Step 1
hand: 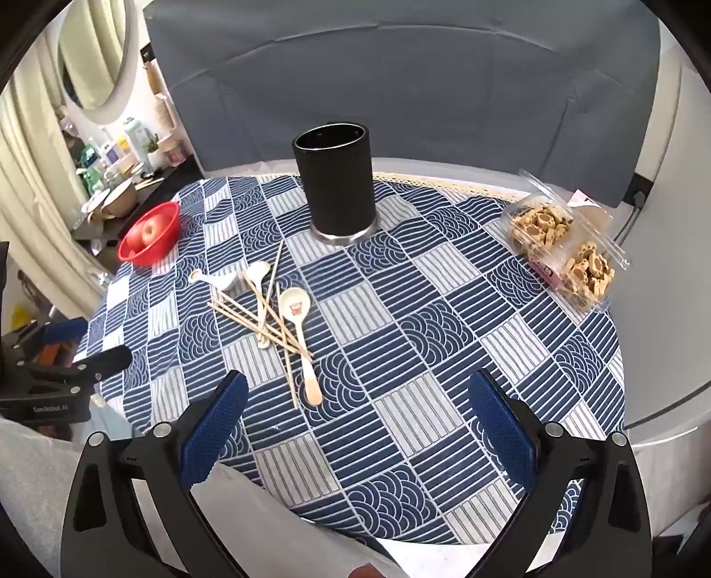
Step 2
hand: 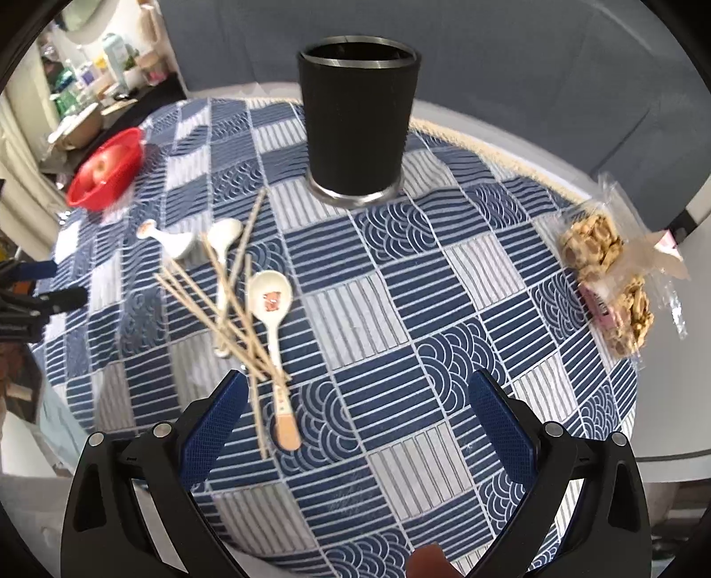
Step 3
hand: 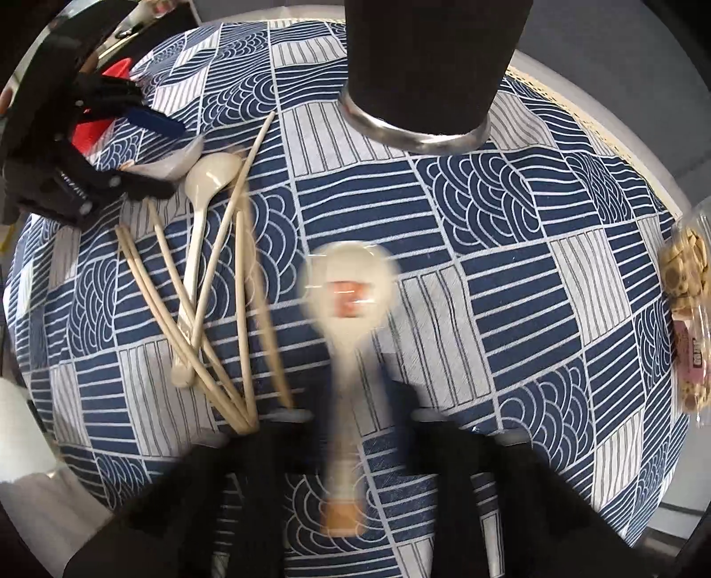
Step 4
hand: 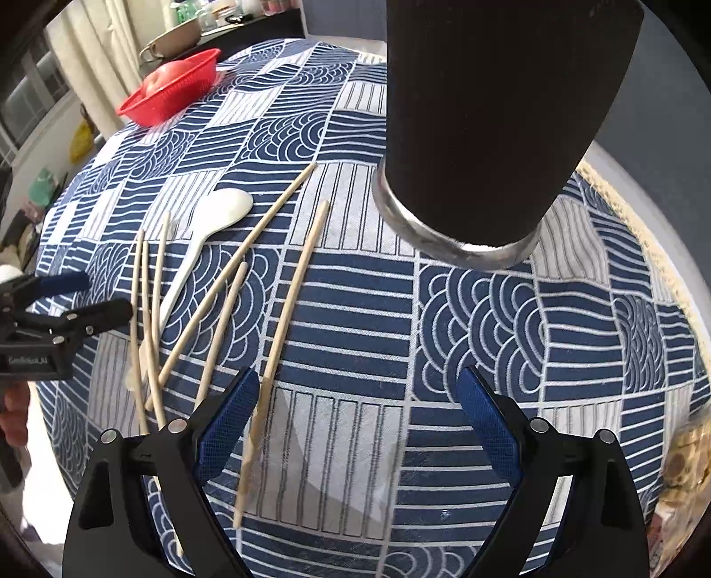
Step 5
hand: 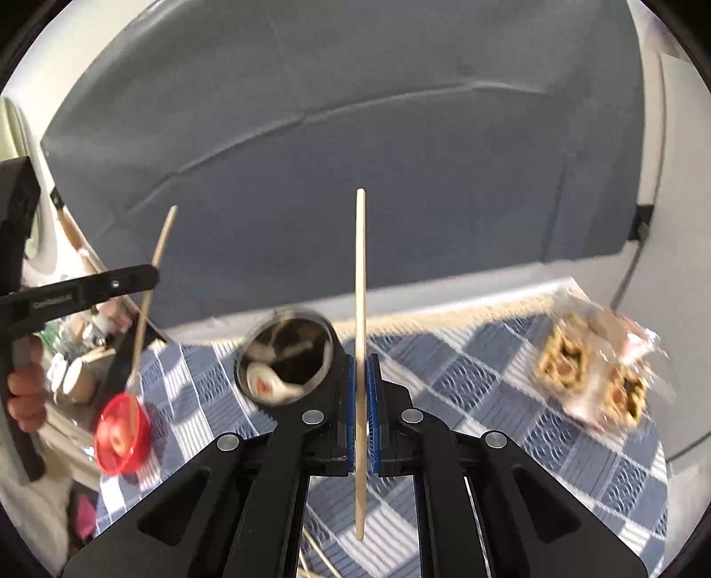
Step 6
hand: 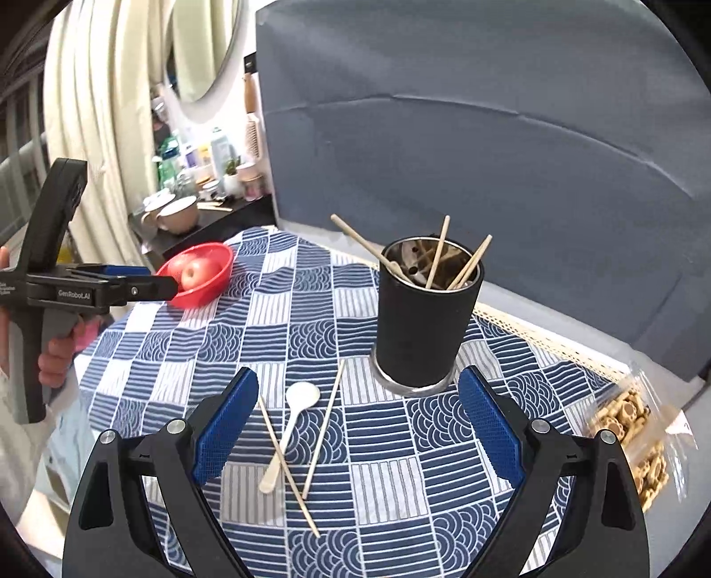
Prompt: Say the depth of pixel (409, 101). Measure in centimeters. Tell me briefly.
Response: Pixel (409, 101) is at a depth of 36.0 centimeters.

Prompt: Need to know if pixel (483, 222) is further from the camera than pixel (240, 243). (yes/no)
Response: no

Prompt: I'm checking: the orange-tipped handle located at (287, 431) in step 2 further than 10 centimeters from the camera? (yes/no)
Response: yes

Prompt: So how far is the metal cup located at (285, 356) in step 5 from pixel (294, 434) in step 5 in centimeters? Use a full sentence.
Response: The distance from the metal cup located at (285, 356) in step 5 to pixel (294, 434) in step 5 is 22.9 centimeters.

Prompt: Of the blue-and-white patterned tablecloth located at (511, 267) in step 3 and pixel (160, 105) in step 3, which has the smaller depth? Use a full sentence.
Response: Of the blue-and-white patterned tablecloth located at (511, 267) in step 3 and pixel (160, 105) in step 3, the camera is closer to the blue-and-white patterned tablecloth located at (511, 267) in step 3.

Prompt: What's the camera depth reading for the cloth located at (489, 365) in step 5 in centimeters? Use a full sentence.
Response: Measured from the camera, the cloth located at (489, 365) in step 5 is 33.7 centimeters away.

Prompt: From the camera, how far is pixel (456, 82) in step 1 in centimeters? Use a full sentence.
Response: In camera coordinates, pixel (456, 82) in step 1 has a depth of 36.5 centimeters.

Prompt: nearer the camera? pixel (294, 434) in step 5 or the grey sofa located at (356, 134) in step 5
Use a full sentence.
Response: Of pixel (294, 434) in step 5 and the grey sofa located at (356, 134) in step 5, the one in front from the camera's view is pixel (294, 434) in step 5.

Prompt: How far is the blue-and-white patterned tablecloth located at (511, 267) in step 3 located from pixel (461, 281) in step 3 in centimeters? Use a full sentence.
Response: The segment joining the blue-and-white patterned tablecloth located at (511, 267) in step 3 and pixel (461, 281) in step 3 has a length of 3.4 centimeters.

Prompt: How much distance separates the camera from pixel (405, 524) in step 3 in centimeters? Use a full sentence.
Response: Relative to the camera, pixel (405, 524) in step 3 sits at a depth of 10.8 centimeters.

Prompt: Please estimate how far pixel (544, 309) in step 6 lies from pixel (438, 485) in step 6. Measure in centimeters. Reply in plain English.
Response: Straight-line distance, pixel (544, 309) in step 6 to pixel (438, 485) in step 6: 36.7 centimeters.

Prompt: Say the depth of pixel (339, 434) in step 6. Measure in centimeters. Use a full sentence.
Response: Pixel (339, 434) in step 6 lies at roughly 28.6 centimeters from the camera.

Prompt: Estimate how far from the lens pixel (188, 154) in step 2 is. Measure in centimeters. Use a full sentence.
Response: Measured from the camera, pixel (188, 154) in step 2 is 32.5 centimeters away.

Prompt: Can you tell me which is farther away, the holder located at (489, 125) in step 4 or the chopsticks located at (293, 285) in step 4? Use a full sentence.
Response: In terms of distance to the camera, between the holder located at (489, 125) in step 4 and the chopsticks located at (293, 285) in step 4 the larger belongs to the chopsticks.

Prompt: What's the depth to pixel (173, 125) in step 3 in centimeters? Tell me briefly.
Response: The scene depth at pixel (173, 125) in step 3 is 14.9 centimeters.

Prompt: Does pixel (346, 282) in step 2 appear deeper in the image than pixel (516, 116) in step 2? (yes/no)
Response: no

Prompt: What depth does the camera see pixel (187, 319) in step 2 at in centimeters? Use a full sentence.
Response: The camera sees pixel (187, 319) in step 2 at a depth of 23.1 centimeters.

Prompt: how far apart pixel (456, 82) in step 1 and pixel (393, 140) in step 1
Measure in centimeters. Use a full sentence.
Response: A straight line from pixel (456, 82) in step 1 to pixel (393, 140) in step 1 would be 19.3 centimeters long.

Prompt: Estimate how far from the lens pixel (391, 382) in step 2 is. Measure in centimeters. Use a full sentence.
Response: The picture puts pixel (391, 382) in step 2 at a depth of 21.7 centimeters.

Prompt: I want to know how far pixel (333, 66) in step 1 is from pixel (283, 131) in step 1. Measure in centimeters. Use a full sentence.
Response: From pixel (333, 66) in step 1 to pixel (283, 131) in step 1 it is 21.0 centimeters.

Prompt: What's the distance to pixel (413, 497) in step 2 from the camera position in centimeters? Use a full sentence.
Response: Relative to the camera, pixel (413, 497) in step 2 sits at a depth of 17.9 centimeters.

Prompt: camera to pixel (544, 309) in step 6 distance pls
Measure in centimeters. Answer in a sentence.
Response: The distance between the camera and pixel (544, 309) in step 6 comes out to 41.7 centimeters.

